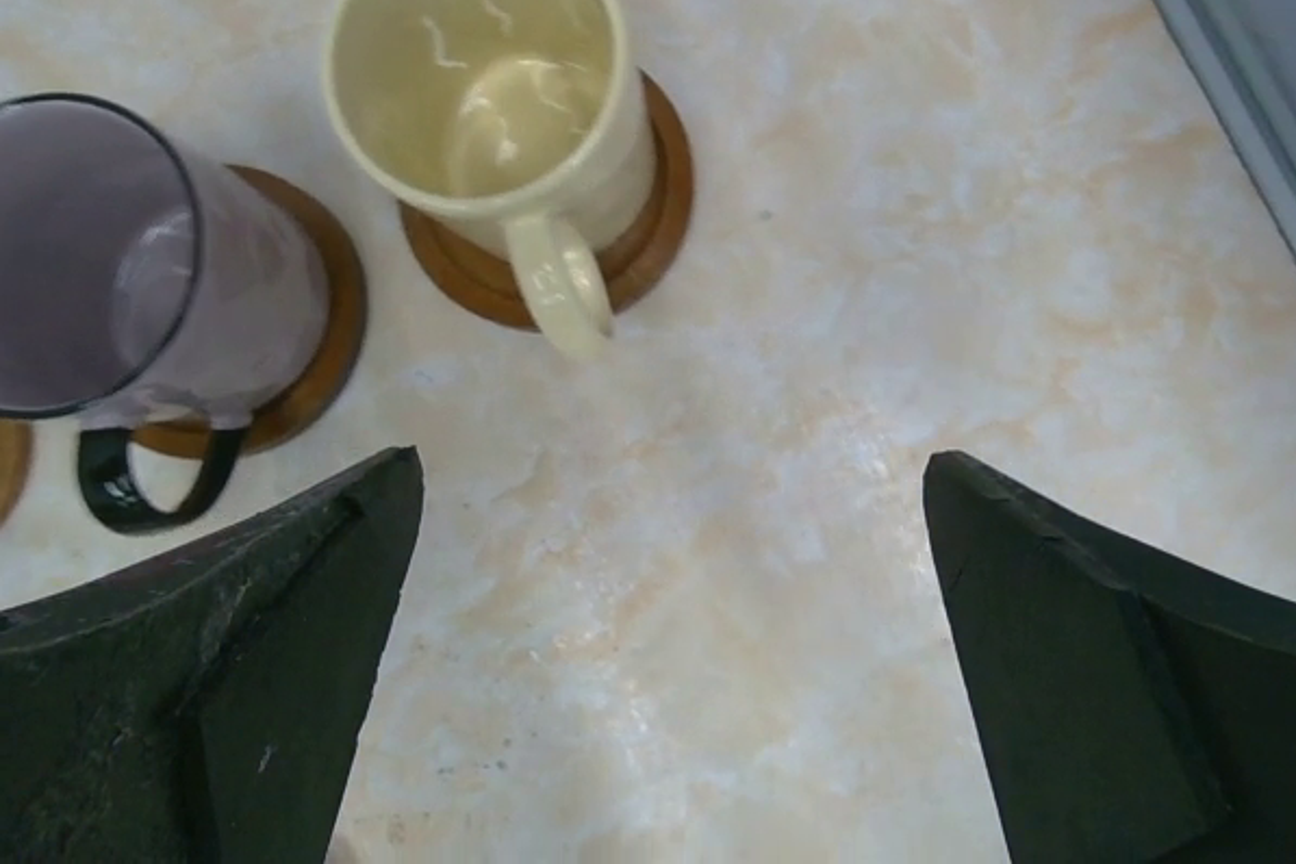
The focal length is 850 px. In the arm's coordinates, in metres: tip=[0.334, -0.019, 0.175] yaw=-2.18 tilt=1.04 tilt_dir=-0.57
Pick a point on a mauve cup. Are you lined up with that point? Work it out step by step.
Mauve cup: at (131, 278)
Where the gripper would land if lowered straight down: (705, 477)
Offset right in the picture ≈ -0.205 m
Offset up in the picture ≈ 0.068 m
Picture right, in the arm's axes = (cos(yaw), sin(yaw)) = (cos(-2.18), sin(-2.18)) = (-0.572, -0.820)
Picture up, in the arm's axes = (-sin(yaw), cos(yaw)) = (0.820, -0.572)
Move = offset right · picture right + offset up · picture up = -0.205 · (-0.572, -0.820) + 0.068 · (0.820, -0.572) = (0.173, 0.129) m
New position = tip + move = (0.334, -0.019) + (0.173, 0.129) = (0.507, 0.110) m
Distance to move = √(0.173² + 0.129²) = 0.216 m
Lined up (within 0.02 m)? 0.216 ≥ 0.02, so no
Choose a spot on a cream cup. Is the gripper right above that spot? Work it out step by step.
Cream cup: at (489, 83)
Where the gripper would land if lowered straight down: (705, 477)
Offset right in the picture ≈ -0.075 m
Offset up in the picture ≈ 0.135 m
Picture right, in the arm's axes = (cos(yaw), sin(yaw)) = (cos(-2.18), sin(-2.18)) = (-0.572, -0.820)
Picture up, in the arm's axes = (-sin(yaw), cos(yaw)) = (0.820, -0.572)
Move = offset right · picture right + offset up · picture up = -0.075 · (-0.572, -0.820) + 0.135 · (0.820, -0.572) = (0.154, -0.016) m
New position = tip + move = (0.334, -0.019) + (0.154, -0.016) = (0.488, -0.035) m
Distance to move = √(0.154² + (-0.016)²) = 0.155 m
Lined up (within 0.02 m)? 0.155 ≥ 0.02, so no
